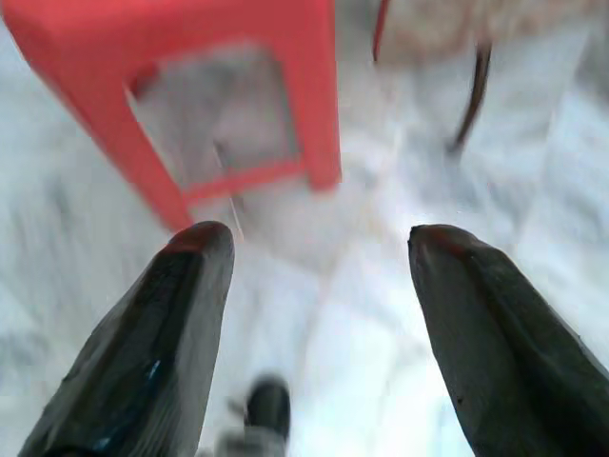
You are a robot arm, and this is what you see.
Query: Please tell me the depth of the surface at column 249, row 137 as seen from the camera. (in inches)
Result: About 31 in.
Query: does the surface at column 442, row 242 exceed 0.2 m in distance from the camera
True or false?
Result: False.
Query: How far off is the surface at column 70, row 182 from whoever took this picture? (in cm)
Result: About 77 cm.
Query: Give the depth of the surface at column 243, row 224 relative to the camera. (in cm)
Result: About 71 cm.
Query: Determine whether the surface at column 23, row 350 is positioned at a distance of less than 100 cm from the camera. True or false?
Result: True.
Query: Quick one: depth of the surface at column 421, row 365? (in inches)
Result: About 25 in.
